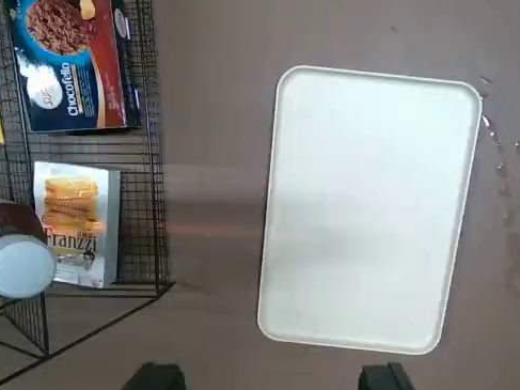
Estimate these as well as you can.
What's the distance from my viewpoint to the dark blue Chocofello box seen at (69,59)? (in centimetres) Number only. 47.7
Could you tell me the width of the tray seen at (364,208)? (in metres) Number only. 0.270
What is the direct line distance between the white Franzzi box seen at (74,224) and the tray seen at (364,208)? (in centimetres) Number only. 38.3
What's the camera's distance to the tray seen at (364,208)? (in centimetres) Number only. 56.7
